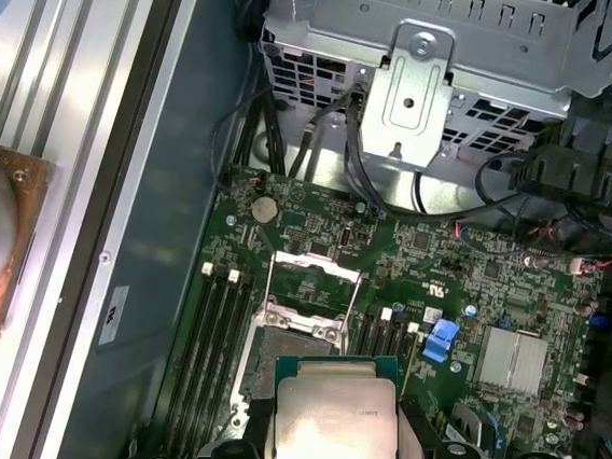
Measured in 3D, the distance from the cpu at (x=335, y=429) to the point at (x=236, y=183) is twenty-three centimetres.
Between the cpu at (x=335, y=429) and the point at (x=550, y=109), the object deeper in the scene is the point at (x=550, y=109).
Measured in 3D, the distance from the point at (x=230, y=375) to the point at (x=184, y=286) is eight centimetres.
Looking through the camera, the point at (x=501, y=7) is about twenty-six centimetres away.
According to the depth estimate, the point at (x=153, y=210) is twenty-two centimetres from the camera.
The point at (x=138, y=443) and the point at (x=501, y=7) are thirty-eight centimetres apart.
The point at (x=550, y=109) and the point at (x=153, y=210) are twenty-four centimetres apart.
